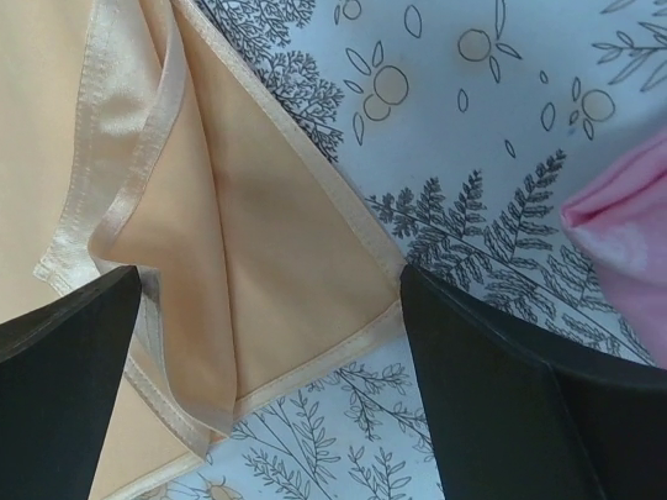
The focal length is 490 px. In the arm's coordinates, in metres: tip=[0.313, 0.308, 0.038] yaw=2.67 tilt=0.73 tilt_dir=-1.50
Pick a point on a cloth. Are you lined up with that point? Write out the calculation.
Cloth: pixel (615, 219)
Spot straight below the gripper: (295, 255)
Offset right in the picture ~ 0.086 m
Offset up in the picture ~ 0.027 m
Picture right, in the arm's axes = (cos(yaw), sin(yaw)) = (cos(2.67), sin(2.67)) = (-0.891, 0.454)
Picture up, in the arm's axes = (-sin(yaw), cos(yaw)) = (-0.454, -0.891)
Move = offset right * picture right + offset up * picture up = 0.086 * (-0.891, 0.454) + 0.027 * (-0.454, -0.891) = (-0.089, 0.015) m
New position = tip + move = (0.313, 0.308) + (-0.089, 0.015) = (0.224, 0.323) m
Distance to move = sqrt((-0.089)**2 + 0.015**2) = 0.090 m
Lined up (within 0.02 m)? 0.090 >= 0.02, so no
